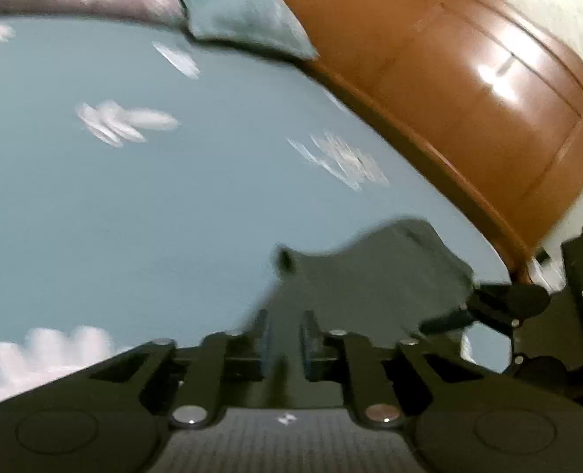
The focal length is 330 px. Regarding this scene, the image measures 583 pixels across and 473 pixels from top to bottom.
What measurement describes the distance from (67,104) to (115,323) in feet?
0.859

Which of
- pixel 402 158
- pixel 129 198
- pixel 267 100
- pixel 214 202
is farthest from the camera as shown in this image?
pixel 402 158

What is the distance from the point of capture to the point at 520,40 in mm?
620

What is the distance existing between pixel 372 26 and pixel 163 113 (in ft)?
2.565

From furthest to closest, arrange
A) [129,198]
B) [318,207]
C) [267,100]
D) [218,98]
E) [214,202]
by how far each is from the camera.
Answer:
[267,100] > [218,98] > [318,207] > [214,202] > [129,198]

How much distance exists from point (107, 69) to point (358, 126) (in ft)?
1.994

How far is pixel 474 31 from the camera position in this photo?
26.72 inches

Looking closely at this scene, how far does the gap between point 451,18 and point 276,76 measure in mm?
552

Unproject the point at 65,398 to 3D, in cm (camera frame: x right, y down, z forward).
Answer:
(-5.1, 3.6, 5.3)

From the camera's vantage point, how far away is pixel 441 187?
788mm

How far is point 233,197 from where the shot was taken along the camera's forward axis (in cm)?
31.4

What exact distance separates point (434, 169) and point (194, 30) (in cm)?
68.9

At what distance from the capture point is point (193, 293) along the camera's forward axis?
0.213 m

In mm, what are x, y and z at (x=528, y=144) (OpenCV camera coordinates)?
(623, -243, 667)

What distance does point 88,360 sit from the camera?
14.2cm

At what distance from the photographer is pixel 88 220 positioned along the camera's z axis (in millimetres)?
202

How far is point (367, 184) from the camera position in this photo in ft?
1.761

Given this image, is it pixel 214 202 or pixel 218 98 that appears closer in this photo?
pixel 214 202

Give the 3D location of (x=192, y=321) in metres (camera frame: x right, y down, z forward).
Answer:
(-0.063, 0.054, 0.198)

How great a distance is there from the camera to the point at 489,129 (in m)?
0.713

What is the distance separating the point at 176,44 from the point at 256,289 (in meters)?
0.606

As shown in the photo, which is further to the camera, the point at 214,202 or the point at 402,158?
the point at 402,158
